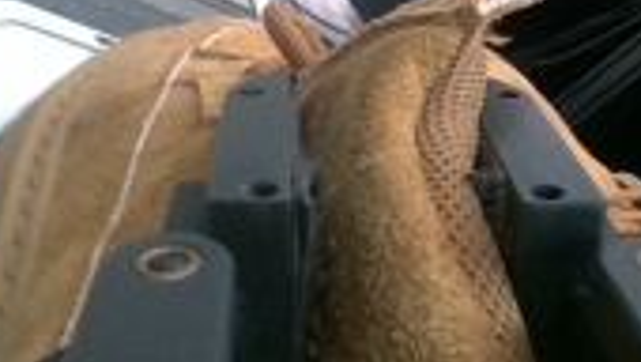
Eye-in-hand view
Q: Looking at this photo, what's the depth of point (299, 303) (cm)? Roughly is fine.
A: 9
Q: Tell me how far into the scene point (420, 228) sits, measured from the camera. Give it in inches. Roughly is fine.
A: 3
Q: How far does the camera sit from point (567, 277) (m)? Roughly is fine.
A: 0.08
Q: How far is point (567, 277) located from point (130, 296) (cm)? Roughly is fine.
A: 4
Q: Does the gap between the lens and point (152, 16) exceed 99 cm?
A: Yes
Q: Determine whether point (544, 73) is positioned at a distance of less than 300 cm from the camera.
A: Yes
